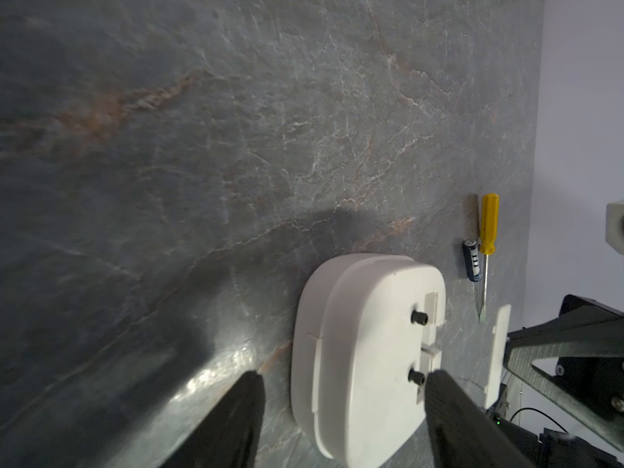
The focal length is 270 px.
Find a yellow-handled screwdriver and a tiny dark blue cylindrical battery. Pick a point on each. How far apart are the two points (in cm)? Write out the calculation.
Yellow-handled screwdriver: pixel (490, 201), depth: about 30.2 cm
Tiny dark blue cylindrical battery: pixel (469, 244), depth: about 28.4 cm
Difference in the image plane: about 5.5 cm
Depth difference = 30.2 - 28.4 = 1.8 cm
Straight-line distance = sqrt(difference in the image plane^2 + depth difference^2) = sqrt(5.5^2 + 1.8^2) = 5.8 cm
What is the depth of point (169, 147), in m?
0.09
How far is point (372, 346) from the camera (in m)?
0.11
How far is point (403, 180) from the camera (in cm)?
19.2
